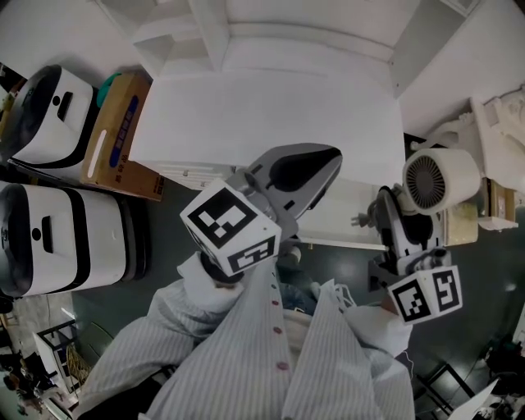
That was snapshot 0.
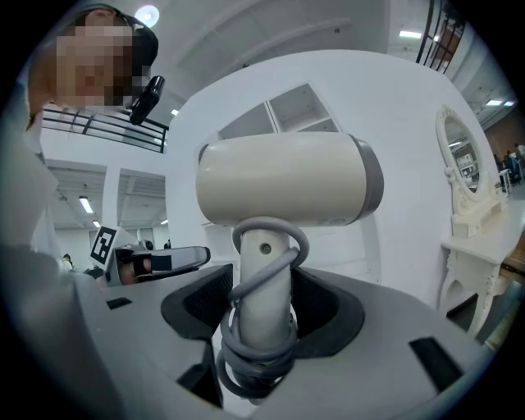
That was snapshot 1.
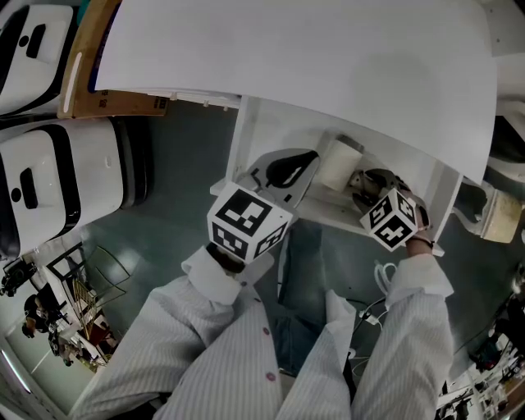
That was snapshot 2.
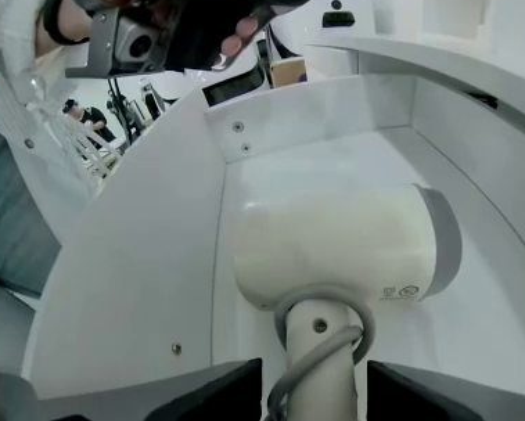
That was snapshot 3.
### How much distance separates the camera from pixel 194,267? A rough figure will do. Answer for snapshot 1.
About 0.15 metres from the camera.

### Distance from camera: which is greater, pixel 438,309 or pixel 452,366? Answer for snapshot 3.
Pixel 438,309.

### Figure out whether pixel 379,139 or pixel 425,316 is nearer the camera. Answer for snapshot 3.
Pixel 425,316 sits closer.

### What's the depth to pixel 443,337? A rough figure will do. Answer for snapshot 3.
It's 0.09 metres away.

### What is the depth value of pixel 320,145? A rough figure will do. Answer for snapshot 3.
Pixel 320,145 sits about 0.29 metres away.

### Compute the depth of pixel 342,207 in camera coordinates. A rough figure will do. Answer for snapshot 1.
Around 0.07 metres.

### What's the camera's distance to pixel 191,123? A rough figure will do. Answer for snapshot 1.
Estimated at 1.49 metres.

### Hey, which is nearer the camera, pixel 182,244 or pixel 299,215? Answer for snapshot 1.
Pixel 299,215 is the nearer one.

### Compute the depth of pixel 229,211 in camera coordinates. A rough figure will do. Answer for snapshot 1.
I'd estimate 0.08 metres.

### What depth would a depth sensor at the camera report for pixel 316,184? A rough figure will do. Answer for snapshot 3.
About 0.24 metres.

